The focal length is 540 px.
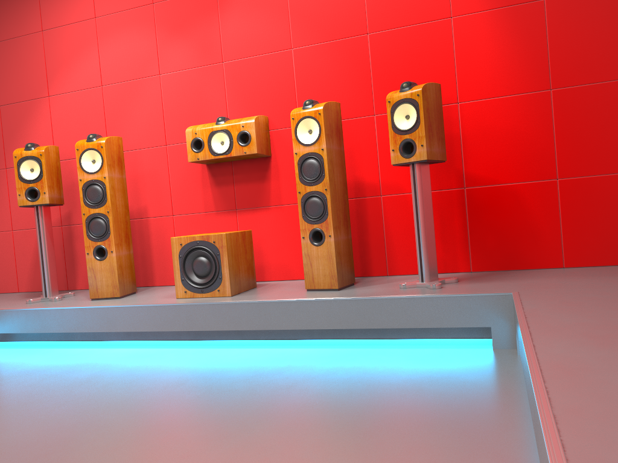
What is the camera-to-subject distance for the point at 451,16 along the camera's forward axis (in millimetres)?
3128

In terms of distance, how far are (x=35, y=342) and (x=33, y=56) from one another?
7.23 ft

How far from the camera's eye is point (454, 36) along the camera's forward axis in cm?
313

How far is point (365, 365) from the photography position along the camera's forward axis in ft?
7.61

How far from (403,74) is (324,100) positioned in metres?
0.52

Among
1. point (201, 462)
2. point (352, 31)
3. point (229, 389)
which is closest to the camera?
point (201, 462)

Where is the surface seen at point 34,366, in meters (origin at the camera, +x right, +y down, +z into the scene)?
(-1.44, 0.71, 2.81)

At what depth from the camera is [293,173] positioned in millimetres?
3498

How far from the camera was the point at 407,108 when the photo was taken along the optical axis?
270cm

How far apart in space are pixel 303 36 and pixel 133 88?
4.34 ft

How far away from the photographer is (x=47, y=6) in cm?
406

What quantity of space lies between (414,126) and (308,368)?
1284 mm

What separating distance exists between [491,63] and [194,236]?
197 cm

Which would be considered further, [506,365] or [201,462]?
[506,365]

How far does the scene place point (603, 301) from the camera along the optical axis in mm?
2016

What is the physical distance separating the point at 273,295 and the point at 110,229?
1.17 metres

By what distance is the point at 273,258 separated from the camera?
357cm

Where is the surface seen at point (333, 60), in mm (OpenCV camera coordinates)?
(154, -1077, 3368)

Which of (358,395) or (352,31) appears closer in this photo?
(358,395)

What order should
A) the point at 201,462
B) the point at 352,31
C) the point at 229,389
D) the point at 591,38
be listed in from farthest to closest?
1. the point at 352,31
2. the point at 591,38
3. the point at 229,389
4. the point at 201,462

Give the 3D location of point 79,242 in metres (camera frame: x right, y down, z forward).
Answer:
(-1.75, 0.08, 4.09)

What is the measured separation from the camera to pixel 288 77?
347 cm

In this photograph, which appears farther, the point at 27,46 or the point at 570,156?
the point at 27,46
